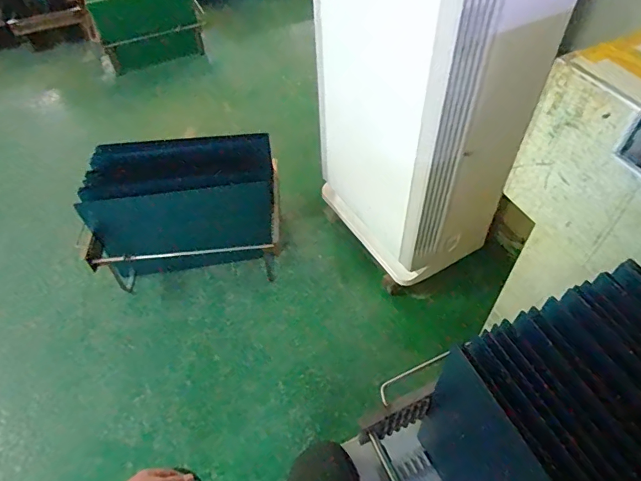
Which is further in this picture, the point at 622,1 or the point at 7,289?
the point at 7,289

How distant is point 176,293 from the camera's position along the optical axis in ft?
5.595

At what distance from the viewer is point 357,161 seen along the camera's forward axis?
5.566ft

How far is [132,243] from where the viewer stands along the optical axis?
5.053ft

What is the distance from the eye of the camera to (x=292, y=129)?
2737mm

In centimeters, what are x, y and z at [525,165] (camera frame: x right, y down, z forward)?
(35.6, -12.9, 76.6)

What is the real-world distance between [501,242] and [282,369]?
95.7cm

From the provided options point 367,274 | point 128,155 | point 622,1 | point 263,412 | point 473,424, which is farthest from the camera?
point 367,274

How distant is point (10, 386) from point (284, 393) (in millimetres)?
902

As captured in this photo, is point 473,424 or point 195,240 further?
point 195,240

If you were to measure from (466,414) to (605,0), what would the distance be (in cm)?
111.7

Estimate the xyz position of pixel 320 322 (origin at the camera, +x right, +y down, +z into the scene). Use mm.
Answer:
(1, 306, 1643)

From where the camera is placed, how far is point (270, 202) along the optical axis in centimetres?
163.8

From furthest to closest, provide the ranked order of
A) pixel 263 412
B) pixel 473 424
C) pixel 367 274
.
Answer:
pixel 367 274, pixel 263 412, pixel 473 424

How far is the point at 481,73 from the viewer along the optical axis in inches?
40.36

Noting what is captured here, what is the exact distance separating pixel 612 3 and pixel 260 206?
1.204 m

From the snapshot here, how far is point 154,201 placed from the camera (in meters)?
1.504

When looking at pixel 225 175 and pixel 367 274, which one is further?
pixel 367 274

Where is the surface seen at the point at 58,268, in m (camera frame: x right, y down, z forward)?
(-1.043, 0.113, 1.762)

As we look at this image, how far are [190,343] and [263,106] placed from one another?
150.2 centimetres

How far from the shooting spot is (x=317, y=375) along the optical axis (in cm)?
150.3

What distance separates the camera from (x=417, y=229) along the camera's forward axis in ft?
4.640

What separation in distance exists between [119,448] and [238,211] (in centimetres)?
84.3
